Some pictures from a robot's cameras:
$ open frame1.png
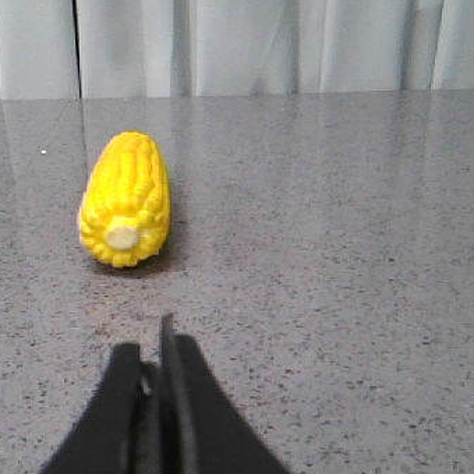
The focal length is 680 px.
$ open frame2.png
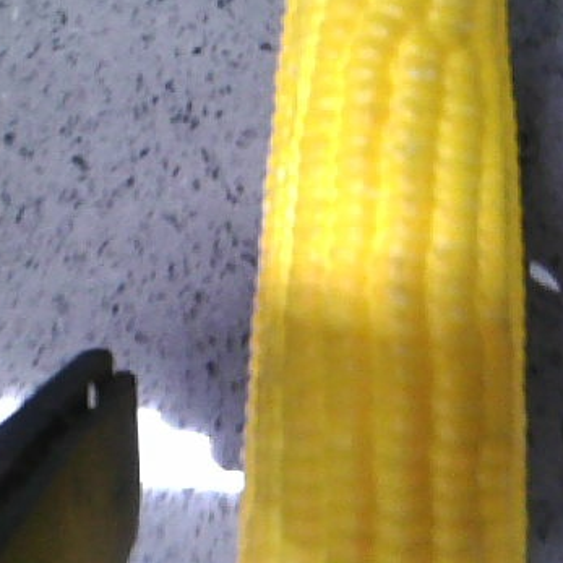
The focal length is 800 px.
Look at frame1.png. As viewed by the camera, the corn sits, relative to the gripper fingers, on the left.
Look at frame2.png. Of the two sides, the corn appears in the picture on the right.
